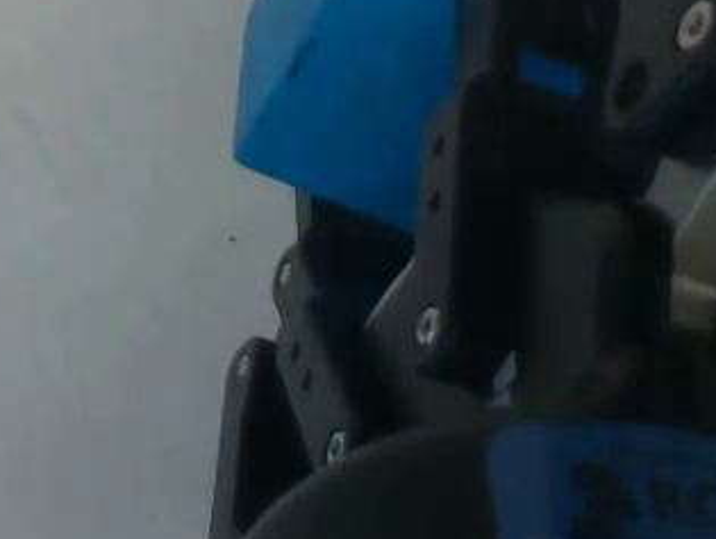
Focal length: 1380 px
In this picture, how far from the camera is the point at (42, 73)? Use a full sentence.
=> Relative to the camera, the point at (42, 73) sits at a depth of 16.1 inches.
In this picture, how far from the camera is the point at (17, 285)? Use a full sentence.
=> Relative to the camera, the point at (17, 285) sits at a depth of 18.2 inches.
In this picture, how far from the camera is the point at (23, 326)? Use a full sentence.
=> Relative to the camera, the point at (23, 326) sits at a depth of 18.6 inches.
In this picture, how far from the camera is the point at (221, 324)? Use a full sentence.
=> Relative to the camera, the point at (221, 324) sits at a depth of 18.6 inches.
In this picture, how far from the camera is the point at (260, 296)? Use a full sentence.
=> Relative to the camera, the point at (260, 296) sits at a depth of 18.3 inches.
In this picture, how far from the camera is the point at (203, 62)? Use a full sentence.
=> Relative to the camera, the point at (203, 62) sits at a depth of 16.0 inches.
